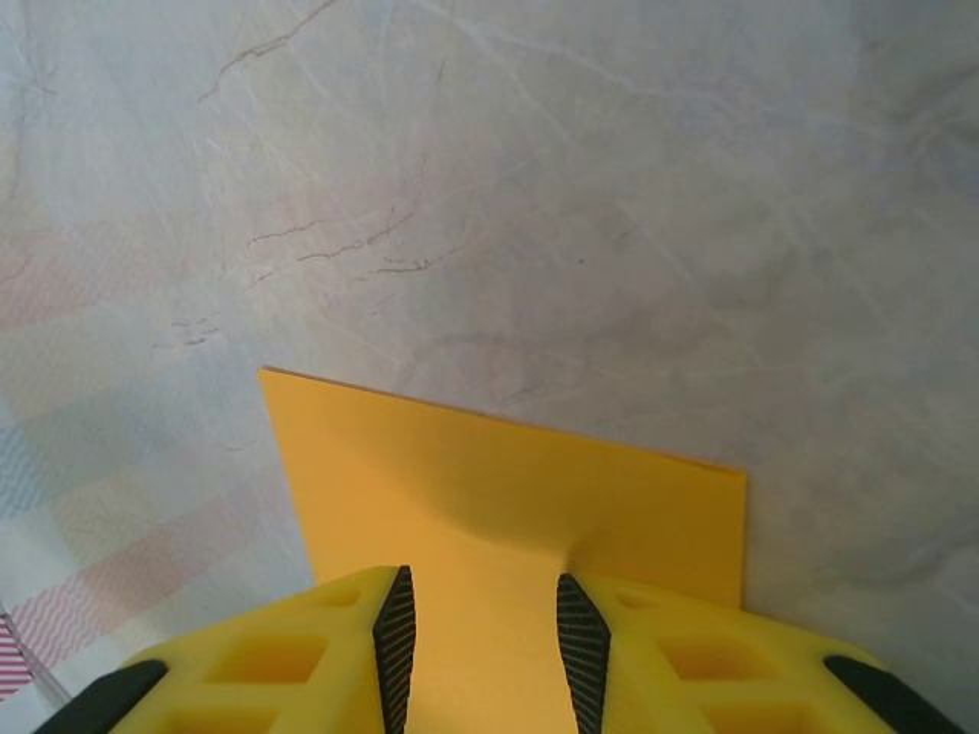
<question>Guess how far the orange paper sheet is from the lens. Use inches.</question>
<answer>3.8 in</answer>
